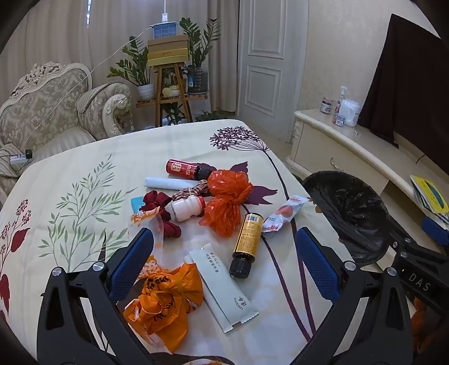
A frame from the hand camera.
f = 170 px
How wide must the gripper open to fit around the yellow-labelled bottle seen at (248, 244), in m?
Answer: ~0.021 m
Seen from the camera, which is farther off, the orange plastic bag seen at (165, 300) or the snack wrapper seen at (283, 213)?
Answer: The snack wrapper
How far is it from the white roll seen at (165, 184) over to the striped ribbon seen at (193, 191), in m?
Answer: ~0.048 m
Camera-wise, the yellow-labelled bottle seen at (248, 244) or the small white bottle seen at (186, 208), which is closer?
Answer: The yellow-labelled bottle
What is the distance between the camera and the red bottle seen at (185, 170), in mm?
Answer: ~255 mm
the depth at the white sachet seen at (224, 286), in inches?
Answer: ~5.5 in
